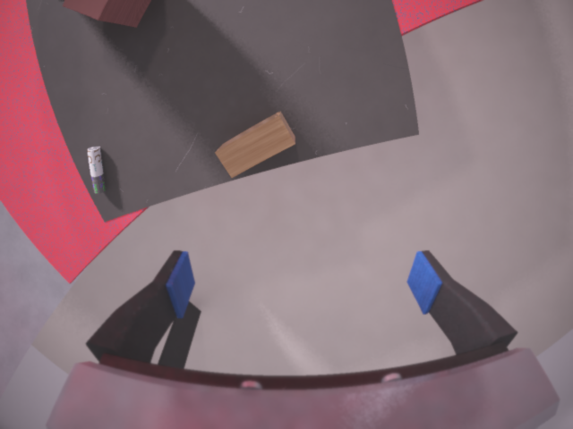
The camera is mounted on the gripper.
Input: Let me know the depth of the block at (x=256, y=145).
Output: 20.7 centimeters.
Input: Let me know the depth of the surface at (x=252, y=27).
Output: 18.4 centimeters.
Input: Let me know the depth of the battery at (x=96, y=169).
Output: 23.2 centimeters.
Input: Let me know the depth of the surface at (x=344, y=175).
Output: 108.7 centimeters.
